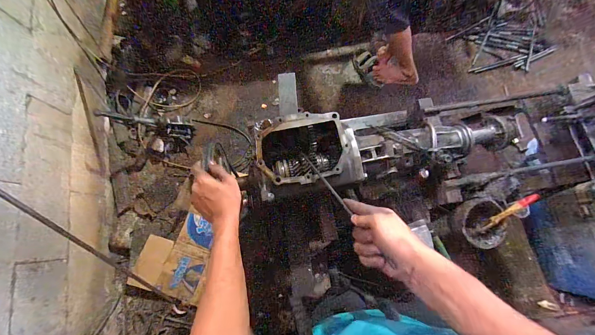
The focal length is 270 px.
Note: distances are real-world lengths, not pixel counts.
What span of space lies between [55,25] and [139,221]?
90.3 cm

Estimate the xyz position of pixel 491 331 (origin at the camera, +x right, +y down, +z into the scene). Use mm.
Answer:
(200, 169, 275)

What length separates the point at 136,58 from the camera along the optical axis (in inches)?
58.28

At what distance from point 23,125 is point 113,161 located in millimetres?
430

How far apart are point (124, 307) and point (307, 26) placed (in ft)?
5.57

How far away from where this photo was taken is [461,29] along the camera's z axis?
1579mm

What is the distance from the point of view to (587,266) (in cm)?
109.7

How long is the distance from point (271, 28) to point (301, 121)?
1241 millimetres

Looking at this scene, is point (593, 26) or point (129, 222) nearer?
point (129, 222)

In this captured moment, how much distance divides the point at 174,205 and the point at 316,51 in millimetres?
1162

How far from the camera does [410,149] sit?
0.61 metres

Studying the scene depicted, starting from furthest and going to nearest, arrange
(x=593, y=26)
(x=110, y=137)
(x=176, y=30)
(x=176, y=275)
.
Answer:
1. (x=593, y=26)
2. (x=176, y=30)
3. (x=110, y=137)
4. (x=176, y=275)

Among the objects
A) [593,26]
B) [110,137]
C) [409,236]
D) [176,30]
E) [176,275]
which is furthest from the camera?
[593,26]

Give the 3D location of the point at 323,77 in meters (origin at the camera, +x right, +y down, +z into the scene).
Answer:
(0.156, -0.540, 1.598)

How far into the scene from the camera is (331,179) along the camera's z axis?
0.57 m

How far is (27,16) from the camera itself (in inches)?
39.40

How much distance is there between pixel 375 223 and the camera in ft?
1.17

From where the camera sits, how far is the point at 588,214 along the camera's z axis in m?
1.05

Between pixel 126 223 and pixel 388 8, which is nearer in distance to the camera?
pixel 126 223

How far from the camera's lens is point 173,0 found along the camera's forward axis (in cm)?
151.8

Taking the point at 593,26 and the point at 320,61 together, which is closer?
the point at 320,61

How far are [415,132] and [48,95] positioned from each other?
1.32 meters

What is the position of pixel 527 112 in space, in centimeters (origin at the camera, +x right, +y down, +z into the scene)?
(71.4, -17.1, 82.8)
